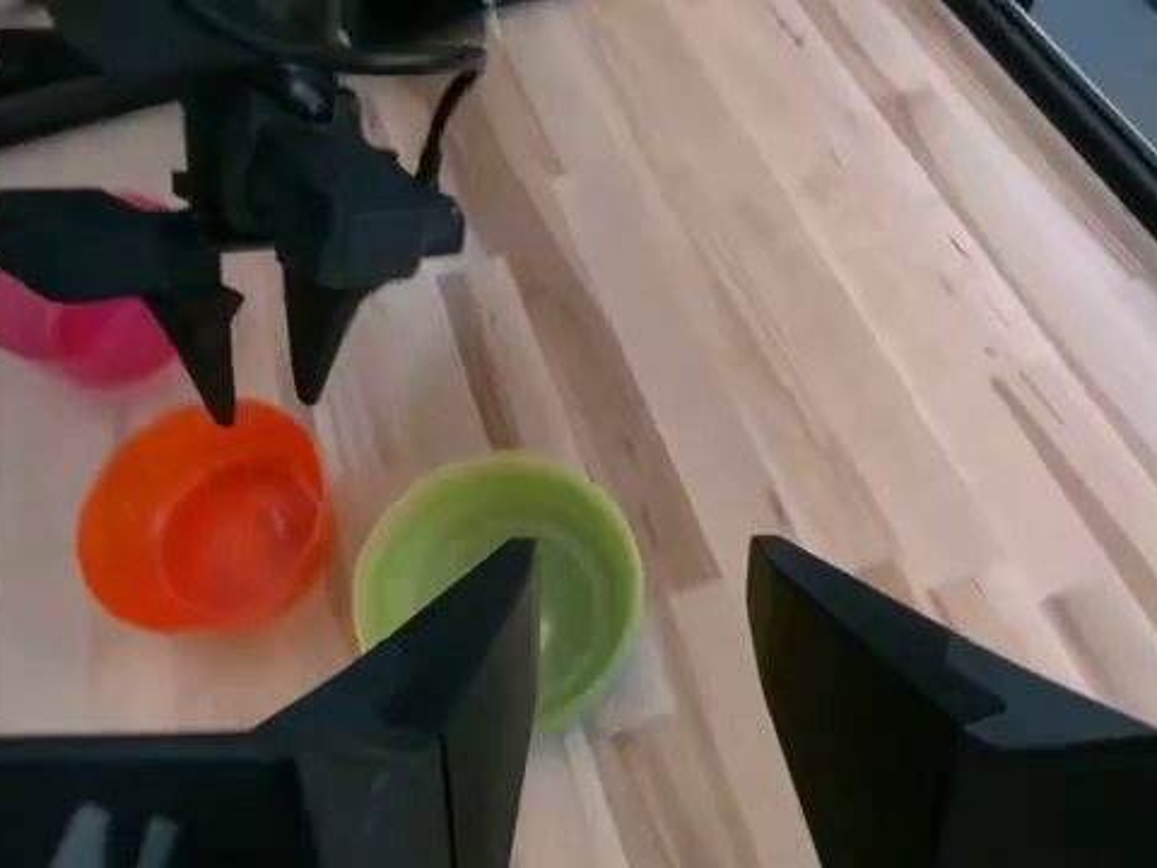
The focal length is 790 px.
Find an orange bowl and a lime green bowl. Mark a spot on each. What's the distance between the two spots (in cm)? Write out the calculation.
Orange bowl: at (208, 514), depth: about 41.5 cm
Lime green bowl: at (497, 497), depth: about 36.5 cm
Gap across the image: about 16.0 cm
Depth gap = 41.5 - 36.5 = 5.0 cm
Straight-line distance = sqrt(gap across the image^2 + depth gap^2) = sqrt(16.0^2 + 5.0^2) = 16.8 cm
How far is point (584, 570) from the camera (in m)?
0.369
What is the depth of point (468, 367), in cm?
44.8
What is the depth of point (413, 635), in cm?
7.6
